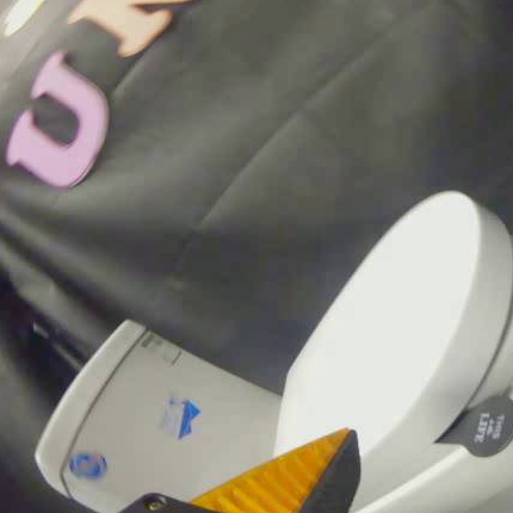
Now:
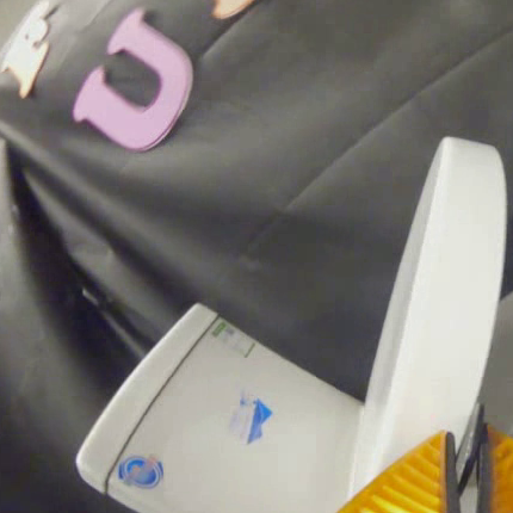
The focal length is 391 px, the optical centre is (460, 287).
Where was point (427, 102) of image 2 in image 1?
[314, 111]
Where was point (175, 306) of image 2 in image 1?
[111, 327]
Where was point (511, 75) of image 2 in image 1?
[386, 77]
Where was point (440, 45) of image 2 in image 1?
[320, 58]
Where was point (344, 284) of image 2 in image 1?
[261, 292]
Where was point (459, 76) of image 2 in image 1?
[339, 85]
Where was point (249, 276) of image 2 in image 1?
[176, 294]
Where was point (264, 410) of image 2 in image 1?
[192, 409]
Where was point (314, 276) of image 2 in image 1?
[233, 287]
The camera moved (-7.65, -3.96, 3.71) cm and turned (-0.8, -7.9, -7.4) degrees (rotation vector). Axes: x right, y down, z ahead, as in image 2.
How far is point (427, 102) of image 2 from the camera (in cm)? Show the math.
Match in image 1: (314, 111)
Lens distortion: too large to triangulate
Depth by eye ≈ 58.3 cm
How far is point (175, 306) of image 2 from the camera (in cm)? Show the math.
Match in image 1: (111, 327)
Lens distortion: too large to triangulate
Depth by eye ≈ 66.6 cm
